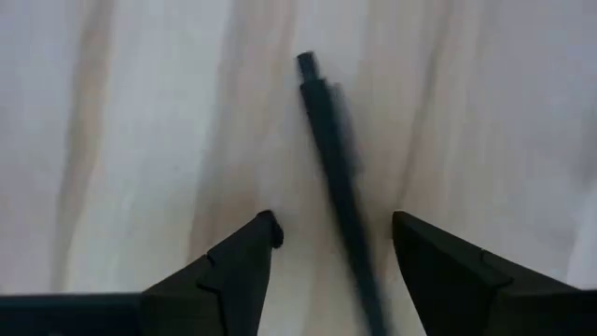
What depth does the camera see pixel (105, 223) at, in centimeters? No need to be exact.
8
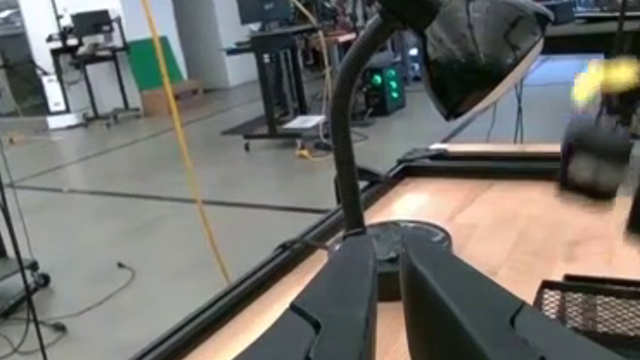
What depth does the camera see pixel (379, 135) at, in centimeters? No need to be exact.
451
